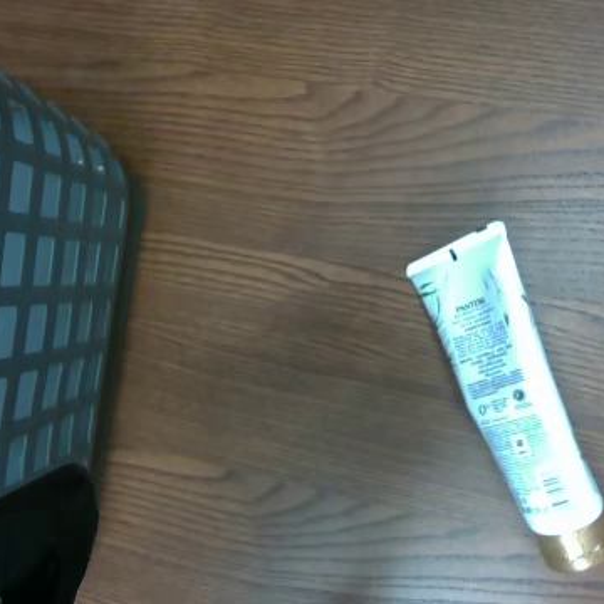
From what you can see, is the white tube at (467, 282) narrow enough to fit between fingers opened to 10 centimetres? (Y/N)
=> Y
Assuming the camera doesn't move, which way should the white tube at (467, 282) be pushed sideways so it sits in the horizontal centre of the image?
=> left
